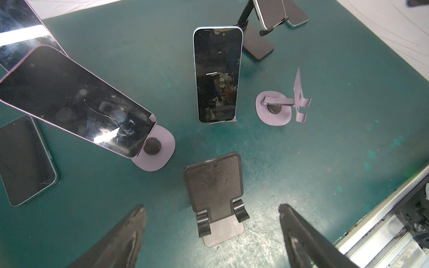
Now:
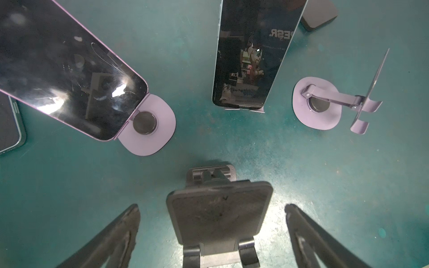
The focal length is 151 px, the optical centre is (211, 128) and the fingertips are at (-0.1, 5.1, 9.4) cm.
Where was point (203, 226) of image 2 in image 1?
[207, 191]
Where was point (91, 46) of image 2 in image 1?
[120, 99]
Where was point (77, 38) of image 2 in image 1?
[113, 96]
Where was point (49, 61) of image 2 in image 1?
[98, 112]
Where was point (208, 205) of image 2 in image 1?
[207, 172]
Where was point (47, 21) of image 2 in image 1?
[96, 90]
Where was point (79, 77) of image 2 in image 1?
[115, 119]
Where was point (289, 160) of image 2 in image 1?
[262, 151]
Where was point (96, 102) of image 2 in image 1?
[125, 132]
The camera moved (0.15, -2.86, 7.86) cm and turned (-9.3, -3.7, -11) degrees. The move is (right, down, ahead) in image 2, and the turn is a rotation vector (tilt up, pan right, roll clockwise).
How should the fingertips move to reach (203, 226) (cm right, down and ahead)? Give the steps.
Same point in image 1: (207, 191)
Lens distortion: small
Corrected for the turn = (207, 191) rotated by (9.3, 3.7, 11) degrees = (208, 163)
Shift in y = 163 - 226 = -63 px
Pixels from centre = 163 - 128 = 35 px
Depth = (focal length · move down - pixels from centre · move ahead) / shift = (151 · (-2.86) - 35 · 7.86) / (-63) = (-431.86 - 275.1) / (-63) = -706.96 / (-63) = 11.2 cm
Right of the camera ≈ -0.6 cm
Down from the camera ≈ 6.8 cm
Offset = (right, down, depth) - fingertips = (-0.6, 6.8, 11.2) - (-0.1, 5.1, 9.4) = (-0.5, 1.7, 1.8) cm
Is that point where the fingertips would close? no
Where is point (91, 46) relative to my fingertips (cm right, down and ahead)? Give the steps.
Same point in image 1: (120, 99)
Lens distortion: small
Corrected for the turn = (120, 99) rotated by (9.3, 3.7, 11) degrees = (138, 58)
Shift in x = 138 - 91 = 47 px
Pixels from centre = 138 - 211 = -73 px
Depth = (focal length · move right - pixels from centre · move ahead) / shift = (151 · 0.15 - (-73) · 7.86) / 47 = (22.65 - (-573.78)) / 47 = 596.43 / 47 = 12.7 cm
Right of the camera ≈ -10.2 cm
Down from the camera ≈ -6.5 cm
Offset = (right, down, depth) - fingertips = (-10.2, -6.5, 12.7) - (-0.1, 5.1, 9.4) = (-10.1, -11.6, 3.3) cm
Is that point where the fingertips would close? no
